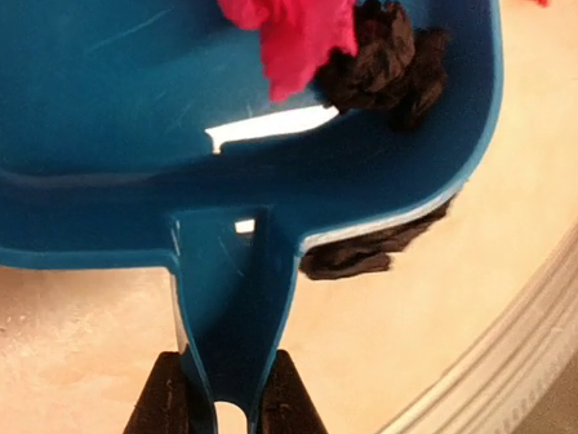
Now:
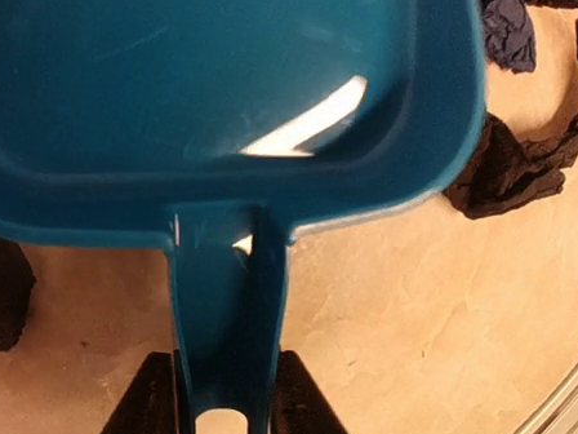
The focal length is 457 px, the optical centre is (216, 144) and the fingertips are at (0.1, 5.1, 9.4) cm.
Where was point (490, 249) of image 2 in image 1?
[330, 305]
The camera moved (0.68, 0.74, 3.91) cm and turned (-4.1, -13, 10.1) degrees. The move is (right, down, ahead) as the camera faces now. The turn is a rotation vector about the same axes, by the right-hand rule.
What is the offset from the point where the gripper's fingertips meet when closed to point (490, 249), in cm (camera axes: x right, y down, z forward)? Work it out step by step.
Match in image 1: (330, 305)
Lens distortion: too large to triangulate
Depth ~ 12.6 cm
Right of the camera ~ 8.8 cm
Down from the camera ~ 3.4 cm
Offset = (right, down, depth) - fingertips = (8.8, 3.4, 12.6) - (0.1, 5.1, 9.4) = (8.7, -1.7, 3.2) cm
Would closing now pinch that exact spot? no
